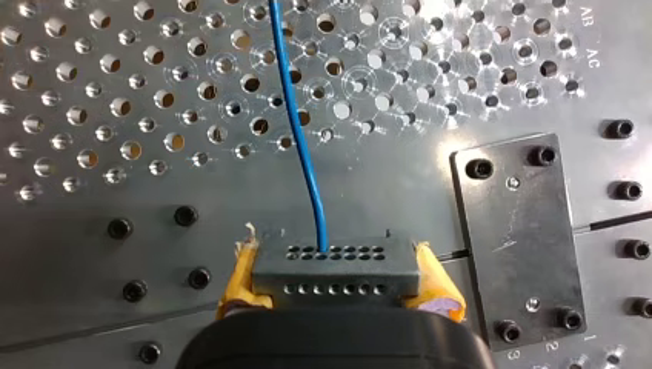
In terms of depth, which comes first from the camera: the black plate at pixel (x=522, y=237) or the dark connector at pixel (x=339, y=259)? That would be the dark connector.
